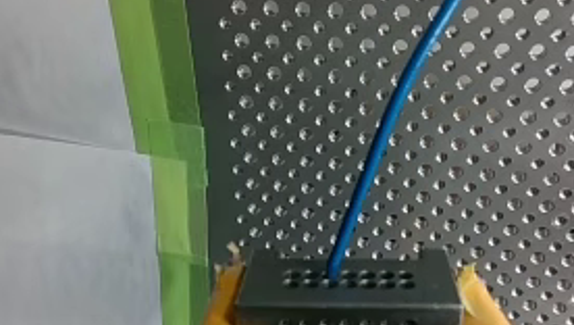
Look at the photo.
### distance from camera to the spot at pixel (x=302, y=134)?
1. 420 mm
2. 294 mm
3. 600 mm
1

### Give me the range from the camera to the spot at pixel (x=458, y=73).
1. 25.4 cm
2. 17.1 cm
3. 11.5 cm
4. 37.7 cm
4

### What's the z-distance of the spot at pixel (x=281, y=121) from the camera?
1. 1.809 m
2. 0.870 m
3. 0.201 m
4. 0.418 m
4

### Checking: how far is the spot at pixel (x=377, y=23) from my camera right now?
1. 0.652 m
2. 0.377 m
2

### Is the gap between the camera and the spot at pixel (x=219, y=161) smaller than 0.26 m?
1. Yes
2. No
2

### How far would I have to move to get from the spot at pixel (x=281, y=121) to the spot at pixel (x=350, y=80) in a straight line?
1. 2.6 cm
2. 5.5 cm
2

